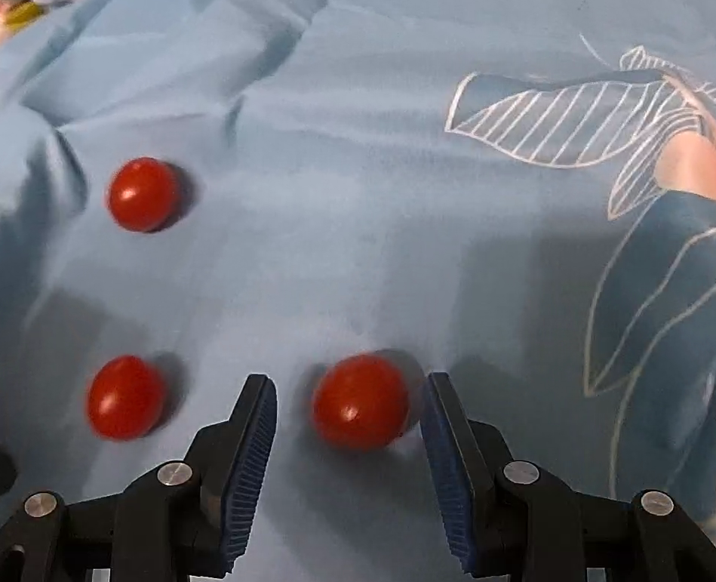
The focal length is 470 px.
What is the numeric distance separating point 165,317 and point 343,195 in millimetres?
81

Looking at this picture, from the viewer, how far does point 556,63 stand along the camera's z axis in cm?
18.9

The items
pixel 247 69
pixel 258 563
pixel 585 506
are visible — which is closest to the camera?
pixel 585 506

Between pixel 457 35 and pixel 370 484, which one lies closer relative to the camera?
pixel 370 484

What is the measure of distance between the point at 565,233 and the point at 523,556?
0.378 ft

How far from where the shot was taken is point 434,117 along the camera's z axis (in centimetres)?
15.5

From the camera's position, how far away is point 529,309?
0.143 m

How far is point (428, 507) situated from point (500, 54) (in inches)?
7.65

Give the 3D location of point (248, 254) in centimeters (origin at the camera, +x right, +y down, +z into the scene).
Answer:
(-4.1, -1.4, 17.1)

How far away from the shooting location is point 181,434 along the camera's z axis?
0.141 meters

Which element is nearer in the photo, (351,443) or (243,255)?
(351,443)

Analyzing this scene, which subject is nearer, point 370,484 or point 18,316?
point 370,484

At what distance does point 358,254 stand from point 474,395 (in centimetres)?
6.3

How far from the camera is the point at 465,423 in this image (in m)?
0.099

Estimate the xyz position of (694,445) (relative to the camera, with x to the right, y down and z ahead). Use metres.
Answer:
(0.087, 0.042, 0.093)

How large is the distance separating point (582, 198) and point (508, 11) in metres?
0.143

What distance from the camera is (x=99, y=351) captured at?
0.529ft

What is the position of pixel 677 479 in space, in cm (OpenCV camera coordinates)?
(8.4, 5.1, 9.4)

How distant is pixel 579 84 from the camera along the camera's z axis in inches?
5.68

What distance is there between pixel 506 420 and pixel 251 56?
0.600 ft

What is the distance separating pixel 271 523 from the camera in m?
0.124

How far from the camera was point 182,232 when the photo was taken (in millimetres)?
181

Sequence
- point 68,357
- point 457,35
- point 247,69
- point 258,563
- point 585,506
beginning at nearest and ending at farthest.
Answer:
point 585,506
point 258,563
point 68,357
point 247,69
point 457,35
